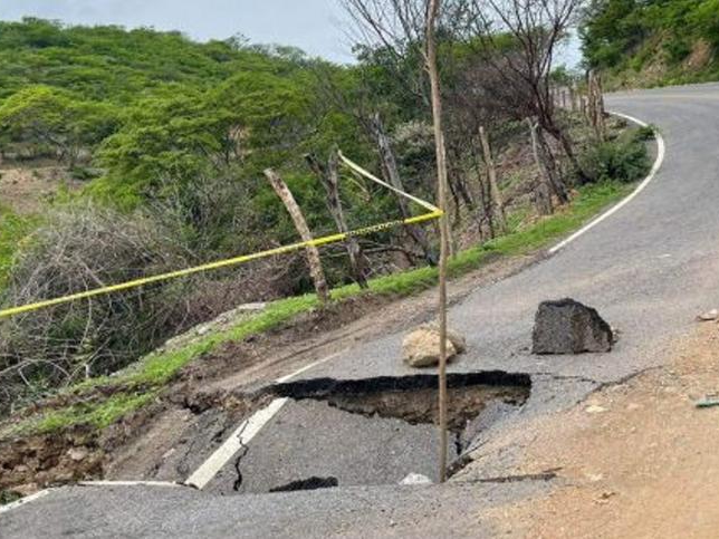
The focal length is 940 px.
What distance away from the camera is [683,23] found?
39283 mm

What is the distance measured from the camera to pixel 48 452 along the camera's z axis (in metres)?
8.49

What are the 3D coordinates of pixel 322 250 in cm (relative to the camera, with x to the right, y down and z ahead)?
(-70, -36, 1759)

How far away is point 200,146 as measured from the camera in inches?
964

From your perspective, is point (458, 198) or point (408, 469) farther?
point (458, 198)

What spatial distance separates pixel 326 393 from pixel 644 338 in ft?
8.43

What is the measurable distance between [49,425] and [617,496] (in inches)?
228

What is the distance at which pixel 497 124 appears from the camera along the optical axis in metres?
25.5

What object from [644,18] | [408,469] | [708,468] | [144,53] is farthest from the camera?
[144,53]

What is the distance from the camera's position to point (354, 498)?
5.18 metres

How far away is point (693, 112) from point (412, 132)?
7476mm

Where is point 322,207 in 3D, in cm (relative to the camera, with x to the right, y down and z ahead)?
(-84, -141, 2108)

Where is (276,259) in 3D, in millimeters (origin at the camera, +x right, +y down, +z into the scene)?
(-1393, -168, 15676)

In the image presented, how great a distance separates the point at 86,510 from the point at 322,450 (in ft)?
5.82

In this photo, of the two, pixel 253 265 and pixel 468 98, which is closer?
pixel 253 265

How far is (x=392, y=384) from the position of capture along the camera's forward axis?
7.50m

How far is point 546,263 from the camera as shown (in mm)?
11482

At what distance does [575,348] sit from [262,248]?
12.1m

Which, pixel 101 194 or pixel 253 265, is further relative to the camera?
pixel 101 194

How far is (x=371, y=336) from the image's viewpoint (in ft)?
30.6

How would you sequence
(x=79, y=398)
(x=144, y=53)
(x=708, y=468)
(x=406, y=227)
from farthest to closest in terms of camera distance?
(x=144, y=53) > (x=406, y=227) > (x=79, y=398) > (x=708, y=468)

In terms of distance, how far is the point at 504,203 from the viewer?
2177 centimetres

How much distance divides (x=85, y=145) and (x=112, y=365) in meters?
32.5
